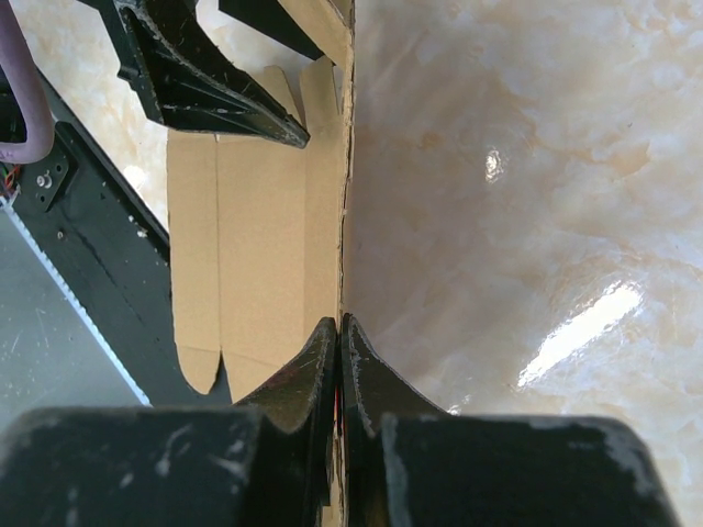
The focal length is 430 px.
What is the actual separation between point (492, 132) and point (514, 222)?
56mm

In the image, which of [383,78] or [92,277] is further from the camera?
[92,277]

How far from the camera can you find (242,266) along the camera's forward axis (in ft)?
1.11

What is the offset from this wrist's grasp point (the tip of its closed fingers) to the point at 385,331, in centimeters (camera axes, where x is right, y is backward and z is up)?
(2.8, -15.8, -2.5)

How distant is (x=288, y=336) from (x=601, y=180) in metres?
0.23

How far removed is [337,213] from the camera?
0.29 m

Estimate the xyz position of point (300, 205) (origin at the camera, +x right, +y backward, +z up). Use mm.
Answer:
(-37, -309, 44)

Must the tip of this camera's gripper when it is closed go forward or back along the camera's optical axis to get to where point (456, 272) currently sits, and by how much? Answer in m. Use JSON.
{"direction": "forward", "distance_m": 0.132}

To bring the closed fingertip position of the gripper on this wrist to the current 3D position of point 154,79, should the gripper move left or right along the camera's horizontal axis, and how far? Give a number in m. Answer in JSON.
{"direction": "left", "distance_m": 0.088}

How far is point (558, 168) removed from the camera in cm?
24.9

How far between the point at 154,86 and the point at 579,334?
269mm

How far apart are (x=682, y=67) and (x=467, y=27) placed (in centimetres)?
11.5

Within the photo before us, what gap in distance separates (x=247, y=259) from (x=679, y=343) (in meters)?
0.29

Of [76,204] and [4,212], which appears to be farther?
[4,212]

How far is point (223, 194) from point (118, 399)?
0.25 metres

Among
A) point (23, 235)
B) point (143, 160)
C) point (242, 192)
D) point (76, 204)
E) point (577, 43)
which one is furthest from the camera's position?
point (23, 235)

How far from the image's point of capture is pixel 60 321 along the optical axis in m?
0.45

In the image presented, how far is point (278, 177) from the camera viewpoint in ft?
1.03

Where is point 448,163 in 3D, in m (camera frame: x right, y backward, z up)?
(0.062, -0.273, 0.066)

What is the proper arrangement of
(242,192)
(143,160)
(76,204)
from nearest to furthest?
(242,192) < (143,160) < (76,204)

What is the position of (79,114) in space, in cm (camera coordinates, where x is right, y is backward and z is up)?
(-25.4, -39.8, 14.3)

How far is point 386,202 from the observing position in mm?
293

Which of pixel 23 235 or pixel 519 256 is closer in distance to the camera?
pixel 519 256

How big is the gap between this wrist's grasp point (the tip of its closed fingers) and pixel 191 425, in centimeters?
11.7

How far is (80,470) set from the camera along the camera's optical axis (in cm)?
3.1

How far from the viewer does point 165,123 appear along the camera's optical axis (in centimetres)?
22.6

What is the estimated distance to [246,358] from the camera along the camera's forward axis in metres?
0.35
